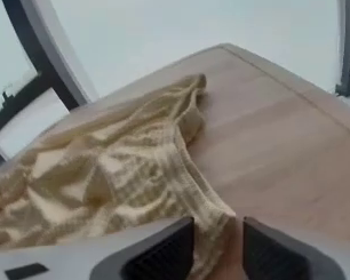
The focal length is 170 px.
Of the spot at pixel (x=236, y=183) and the spot at pixel (x=245, y=215), the camera is farther from the spot at pixel (x=236, y=183).
The spot at pixel (x=165, y=227) sits 9.3 centimetres from the camera.
From the spot at pixel (x=227, y=145) to the spot at pixel (x=106, y=42) it is 85.6 centimetres.
From the viewpoint of this photo, the spot at pixel (x=326, y=80) is 89.4 centimetres away.
